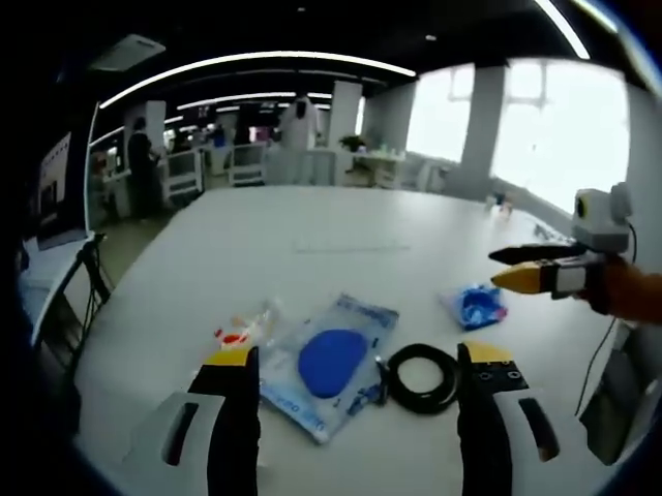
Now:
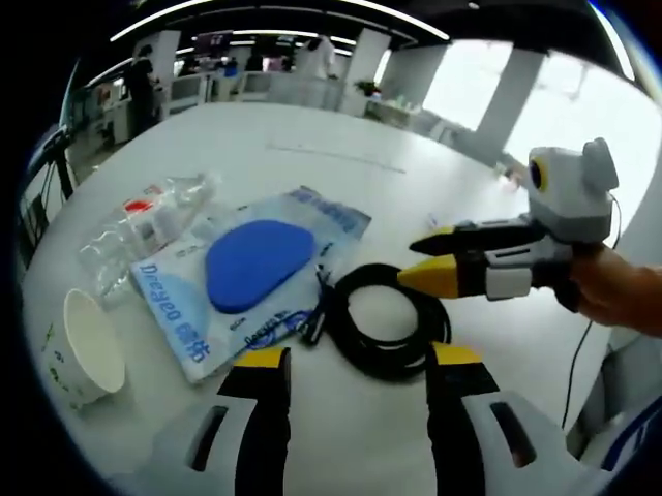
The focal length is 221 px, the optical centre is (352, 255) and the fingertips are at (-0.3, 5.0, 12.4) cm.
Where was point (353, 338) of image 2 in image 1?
[406, 395]
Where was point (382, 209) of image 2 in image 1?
[402, 296]
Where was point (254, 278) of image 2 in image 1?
[336, 372]
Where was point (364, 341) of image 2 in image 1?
[413, 395]
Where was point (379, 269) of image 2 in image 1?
[412, 348]
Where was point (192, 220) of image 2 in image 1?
[273, 338]
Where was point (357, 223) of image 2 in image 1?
[390, 319]
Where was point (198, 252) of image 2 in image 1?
[289, 362]
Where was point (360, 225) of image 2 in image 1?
[392, 320]
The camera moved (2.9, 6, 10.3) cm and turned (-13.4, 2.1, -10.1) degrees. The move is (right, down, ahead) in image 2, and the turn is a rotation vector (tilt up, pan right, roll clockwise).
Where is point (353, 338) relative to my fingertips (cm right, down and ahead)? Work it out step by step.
Same point in image 1: (406, 395)
Lens distortion: too large to triangulate
Depth ≈ 14.9 cm
Right of the camera ≈ 0.1 cm
Down from the camera ≈ 6.0 cm
Offset = (right, down, depth) - fingertips = (0.1, 6.0, 14.9) - (-0.3, 5.0, 12.4) = (0.4, 1.0, 2.5) cm
Between the fingers? no
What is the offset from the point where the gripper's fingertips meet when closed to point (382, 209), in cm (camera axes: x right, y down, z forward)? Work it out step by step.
Same point in image 1: (402, 296)
Lens distortion: too large to triangulate
Depth ≈ 30.5 cm
Right of the camera ≈ 4.2 cm
Down from the camera ≈ -6.5 cm
Offset = (right, down, depth) - fingertips = (4.2, -6.5, 30.5) - (-0.3, 5.0, 12.4) = (4.5, -11.5, 18.1) cm
Between the fingers? no
